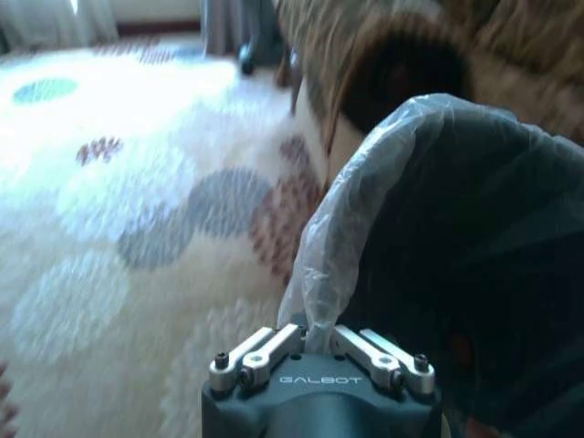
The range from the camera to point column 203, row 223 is 1063 mm.
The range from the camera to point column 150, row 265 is 934 mm.
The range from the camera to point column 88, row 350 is 761 mm.
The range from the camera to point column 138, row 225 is 1028 mm.
